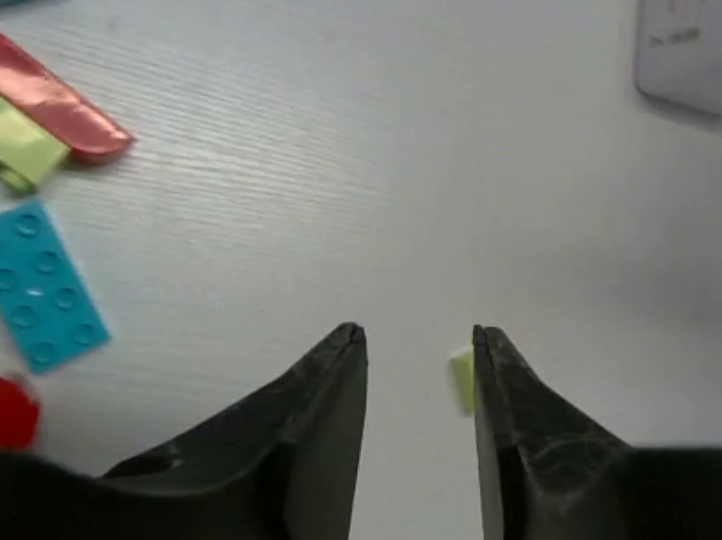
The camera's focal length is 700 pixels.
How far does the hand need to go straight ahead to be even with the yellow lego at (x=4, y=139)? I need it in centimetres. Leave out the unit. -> 11.7
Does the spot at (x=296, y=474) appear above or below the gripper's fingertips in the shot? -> below
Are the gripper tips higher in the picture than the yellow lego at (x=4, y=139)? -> no
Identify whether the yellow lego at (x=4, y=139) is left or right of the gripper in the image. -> left
